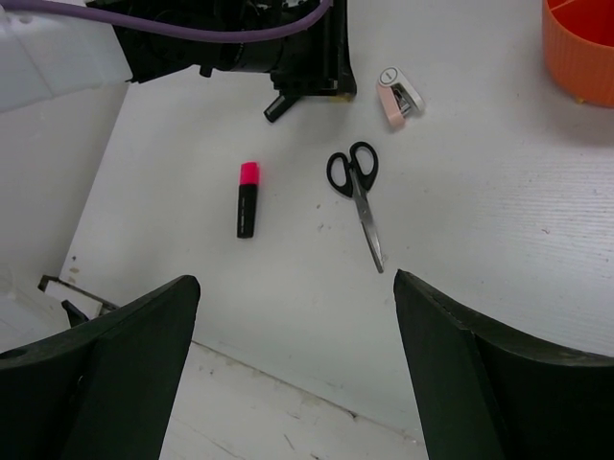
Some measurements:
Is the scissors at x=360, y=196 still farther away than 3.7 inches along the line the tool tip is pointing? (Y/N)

Y

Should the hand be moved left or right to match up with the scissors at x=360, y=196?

right

